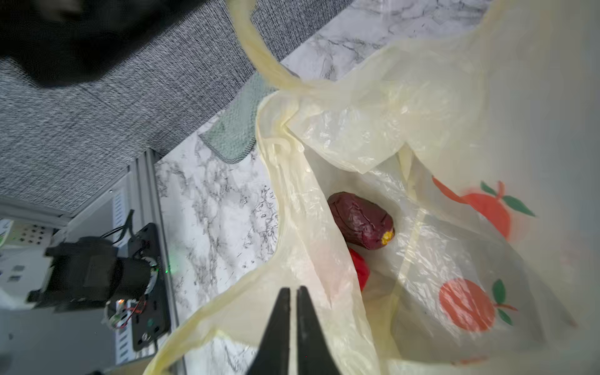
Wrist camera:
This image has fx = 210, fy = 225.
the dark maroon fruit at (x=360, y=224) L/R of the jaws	Right
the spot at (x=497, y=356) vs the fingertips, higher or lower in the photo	Lower
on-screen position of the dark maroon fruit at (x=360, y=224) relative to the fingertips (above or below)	Above
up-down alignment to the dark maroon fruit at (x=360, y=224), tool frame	Down by 2.1 in
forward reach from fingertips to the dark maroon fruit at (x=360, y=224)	5.0 in
